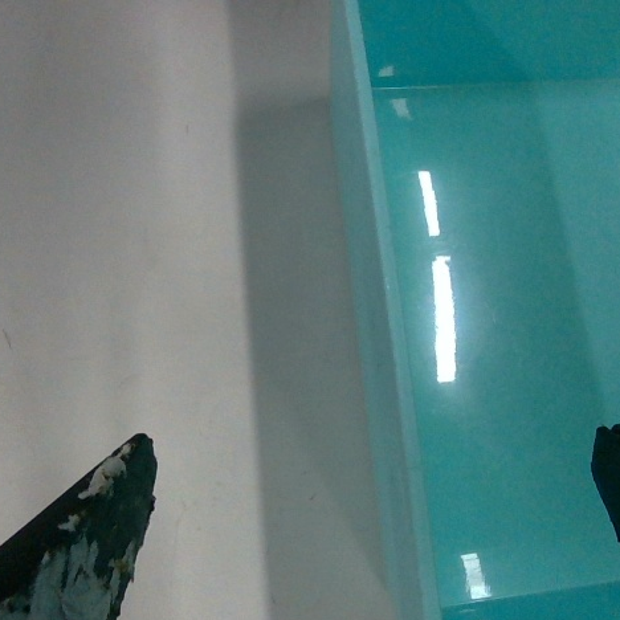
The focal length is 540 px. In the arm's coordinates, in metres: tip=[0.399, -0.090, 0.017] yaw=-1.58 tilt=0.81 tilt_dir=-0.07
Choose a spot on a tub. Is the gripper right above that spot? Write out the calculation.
Tub: at (534, 265)
Spot straight below the gripper: (343, 464)
Offset right in the picture ≈ 0.085 m
Offset up in the picture ≈ 0.082 m
Picture right, in the arm's axes = (cos(yaw), sin(yaw)) = (cos(-1.58), sin(-1.58)) = (-0.009, -1.000)
Picture up, in the arm's axes = (-sin(yaw), cos(yaw)) = (1.000, -0.009)
Move = offset right · picture right + offset up · picture up = 0.085 · (-0.009, -1.000) + 0.082 · (1.000, -0.009) = (0.081, -0.086) m
New position = tip + move = (0.399, -0.090) + (0.081, -0.086) = (0.480, -0.176) m
Length of the move = √(0.081² + (-0.086)²) = 0.118 m
Lined up (within 0.02 m)? 0.118 ≥ 0.02, so no
